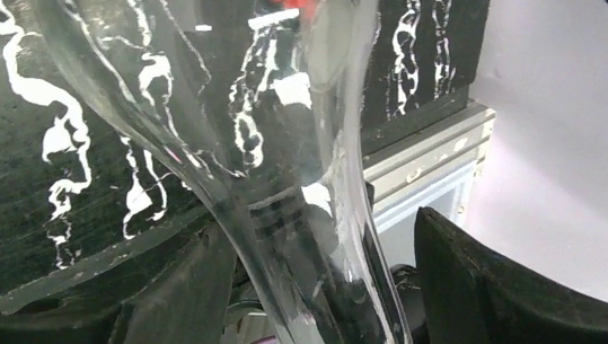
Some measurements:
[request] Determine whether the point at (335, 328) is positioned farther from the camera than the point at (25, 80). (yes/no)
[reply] No.
